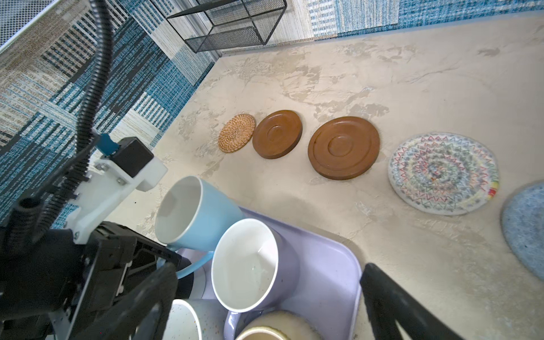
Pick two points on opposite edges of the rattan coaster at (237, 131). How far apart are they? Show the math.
Physical size ≈ 10.7 cm
Edge pixels: (220, 149), (253, 116)
Size in pixels = √((253 − 220)² + (149 − 116)²) = 47 px
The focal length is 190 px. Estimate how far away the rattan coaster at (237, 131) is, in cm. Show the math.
Distance from the camera = focal length × physical size ÷ size in pixels = 190 × 10.7 ÷ 47 = 43.3 cm
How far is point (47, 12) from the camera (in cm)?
46.0
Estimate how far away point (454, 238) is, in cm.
20.7
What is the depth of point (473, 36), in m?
0.304
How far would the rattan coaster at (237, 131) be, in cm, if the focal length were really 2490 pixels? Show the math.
Distance from the camera = focal length × physical size ÷ size in pixels = 2490 × 10.7 ÷ 47 = 566.9 cm
